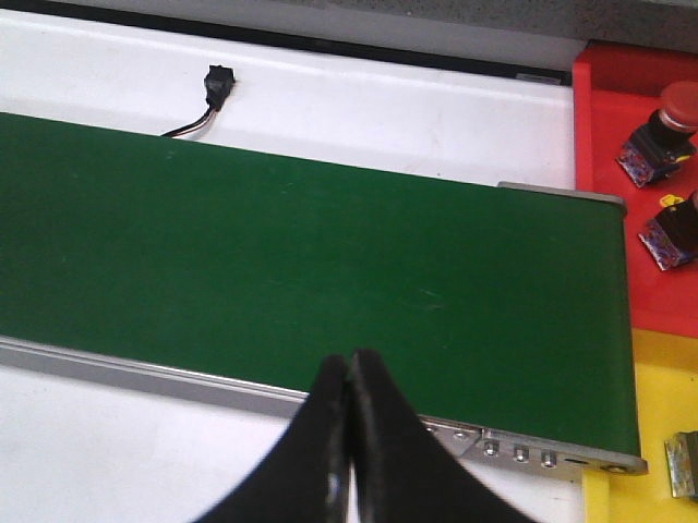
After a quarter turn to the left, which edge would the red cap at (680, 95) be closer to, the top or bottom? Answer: Top.
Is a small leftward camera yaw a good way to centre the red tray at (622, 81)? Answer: No.
